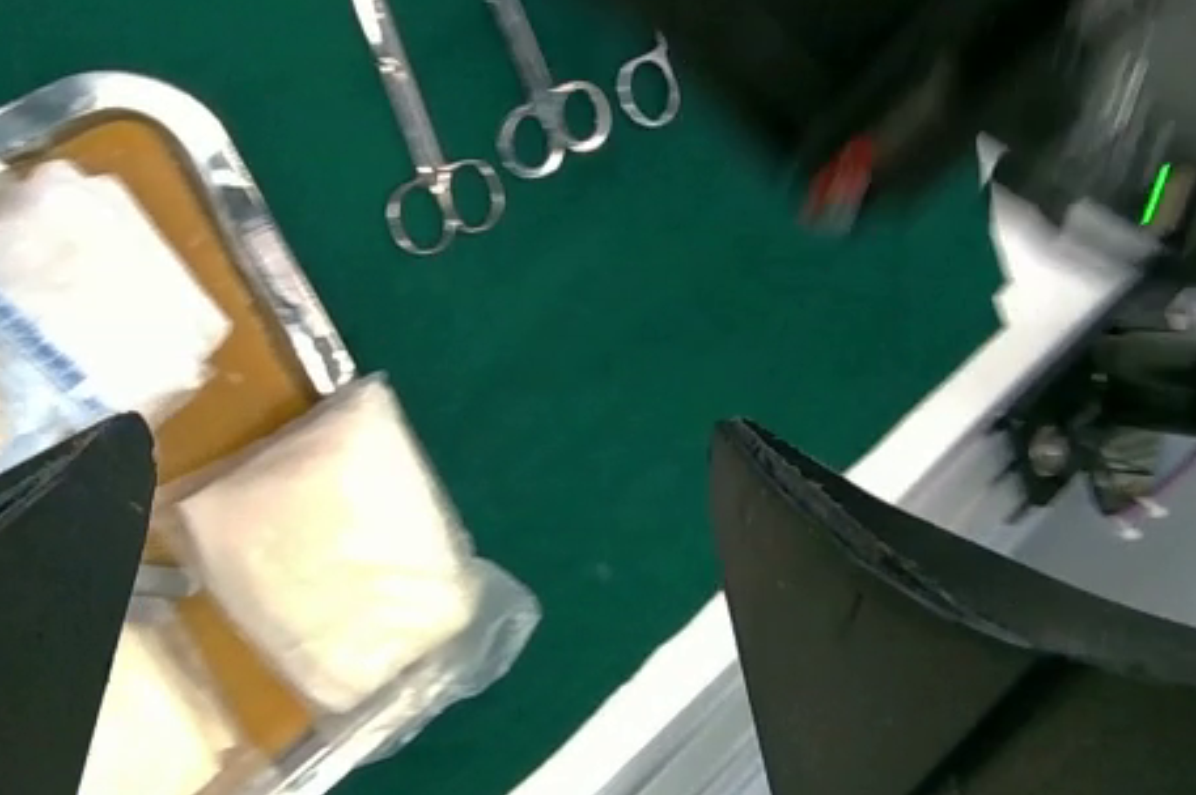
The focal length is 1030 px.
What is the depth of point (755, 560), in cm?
12.8
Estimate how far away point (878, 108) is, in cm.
23.1
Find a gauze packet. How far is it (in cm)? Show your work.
Location: (331, 532)
Edge pixels: (267, 443), (404, 662)
Apparent span = sqrt((404 - 267)^2 + (662 - 443)^2) = 258 px
Actual span ≈ 9.6 cm
Distance = focal length * actual span / apparent span = 1030 * 9.6 / 258 = 38.3 cm
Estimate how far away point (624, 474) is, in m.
0.45
